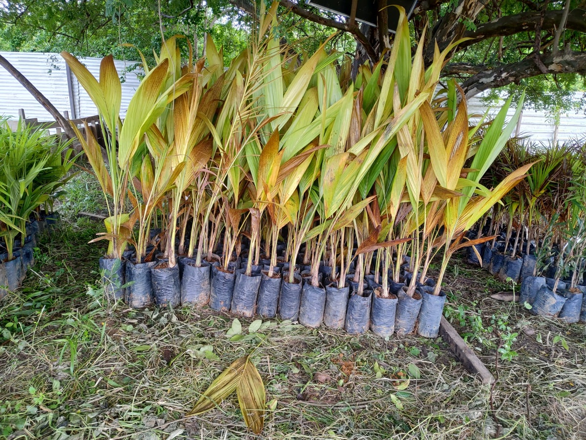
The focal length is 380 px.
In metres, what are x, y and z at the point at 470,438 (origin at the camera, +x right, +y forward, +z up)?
(0.51, 1.10, -0.63)

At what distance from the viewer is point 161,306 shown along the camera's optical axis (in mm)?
1569

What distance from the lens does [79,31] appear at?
3098 mm

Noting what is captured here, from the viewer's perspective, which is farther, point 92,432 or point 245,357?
point 245,357

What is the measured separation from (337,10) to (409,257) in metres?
1.57

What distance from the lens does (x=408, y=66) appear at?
4.43 ft

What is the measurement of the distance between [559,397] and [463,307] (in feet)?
1.99

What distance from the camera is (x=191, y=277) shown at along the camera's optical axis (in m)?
1.57

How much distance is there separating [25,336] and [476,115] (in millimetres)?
1855

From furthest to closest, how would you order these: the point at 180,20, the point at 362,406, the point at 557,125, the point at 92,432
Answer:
the point at 557,125 → the point at 180,20 → the point at 362,406 → the point at 92,432

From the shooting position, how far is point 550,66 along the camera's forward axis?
93.4 inches

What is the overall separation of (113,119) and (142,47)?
3.45 meters

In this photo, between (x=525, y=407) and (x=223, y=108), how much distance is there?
1.47 meters

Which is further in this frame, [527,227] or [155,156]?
[527,227]

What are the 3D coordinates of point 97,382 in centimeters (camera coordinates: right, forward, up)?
(-59, 116, -49)

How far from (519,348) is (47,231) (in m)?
2.44

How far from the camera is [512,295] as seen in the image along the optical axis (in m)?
2.01

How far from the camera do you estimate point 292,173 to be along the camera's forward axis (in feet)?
4.55

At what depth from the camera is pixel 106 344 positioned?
51.8 inches

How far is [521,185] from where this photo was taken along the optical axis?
81.6 inches

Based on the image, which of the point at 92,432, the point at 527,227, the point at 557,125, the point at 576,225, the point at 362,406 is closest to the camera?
the point at 92,432

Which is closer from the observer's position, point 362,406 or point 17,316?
point 362,406

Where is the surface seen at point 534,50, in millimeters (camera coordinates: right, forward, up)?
(1554, 2453, 1090)
